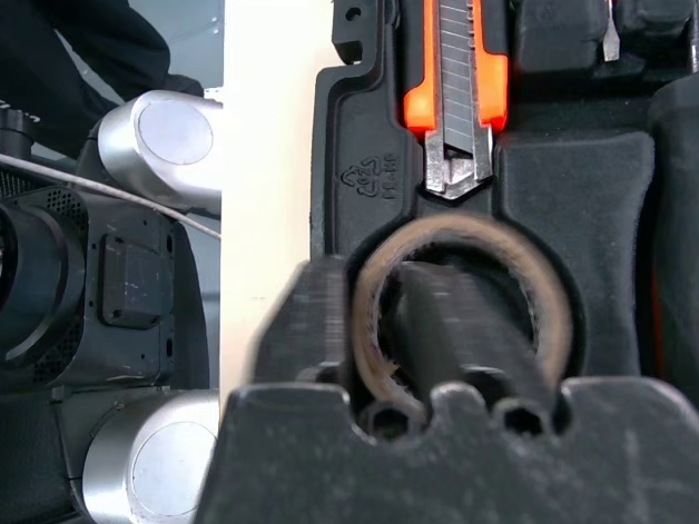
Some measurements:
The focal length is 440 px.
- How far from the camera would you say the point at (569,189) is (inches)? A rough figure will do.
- 4 in or so.
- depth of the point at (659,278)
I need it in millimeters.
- 100 mm or so.
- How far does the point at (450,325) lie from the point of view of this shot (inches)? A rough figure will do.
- I'd say 3 in.
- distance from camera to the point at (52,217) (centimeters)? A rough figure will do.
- Approximately 25 cm.
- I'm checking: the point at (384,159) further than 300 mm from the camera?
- No.
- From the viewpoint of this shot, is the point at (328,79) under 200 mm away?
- Yes.
